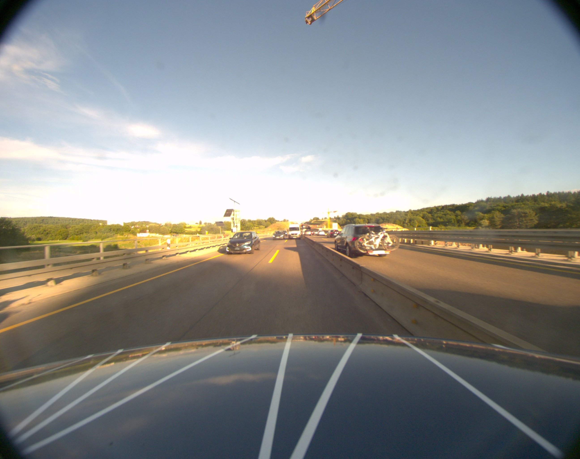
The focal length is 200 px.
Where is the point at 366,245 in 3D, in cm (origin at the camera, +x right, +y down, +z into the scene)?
(299, 52, 805)

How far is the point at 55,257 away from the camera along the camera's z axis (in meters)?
70.3

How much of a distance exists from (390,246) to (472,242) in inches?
279

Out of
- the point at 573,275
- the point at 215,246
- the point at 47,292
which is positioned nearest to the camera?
the point at 47,292

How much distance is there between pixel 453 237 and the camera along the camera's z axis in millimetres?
12529

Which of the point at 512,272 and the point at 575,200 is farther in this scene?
the point at 575,200

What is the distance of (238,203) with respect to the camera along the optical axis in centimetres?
2939

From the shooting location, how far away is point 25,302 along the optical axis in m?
4.78

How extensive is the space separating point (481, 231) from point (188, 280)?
51.5 ft

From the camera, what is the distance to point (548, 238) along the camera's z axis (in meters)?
7.86

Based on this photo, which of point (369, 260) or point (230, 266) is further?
point (230, 266)

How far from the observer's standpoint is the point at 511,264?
8146 mm

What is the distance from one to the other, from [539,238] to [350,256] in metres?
7.48

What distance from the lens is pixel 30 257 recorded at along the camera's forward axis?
239 feet

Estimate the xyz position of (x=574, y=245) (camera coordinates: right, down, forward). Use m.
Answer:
(9.95, 0.47, 7.15)

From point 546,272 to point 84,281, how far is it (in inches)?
612

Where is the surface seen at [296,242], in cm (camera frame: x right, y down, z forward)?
(69, 133, 2605)

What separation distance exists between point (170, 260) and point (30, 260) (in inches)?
3728

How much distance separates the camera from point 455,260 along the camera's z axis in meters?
9.49

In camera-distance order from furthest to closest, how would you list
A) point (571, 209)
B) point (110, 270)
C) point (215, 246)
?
point (571, 209) > point (215, 246) > point (110, 270)

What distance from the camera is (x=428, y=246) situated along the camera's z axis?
14.9 metres

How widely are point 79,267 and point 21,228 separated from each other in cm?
4320

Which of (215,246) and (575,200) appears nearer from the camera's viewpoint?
(215,246)
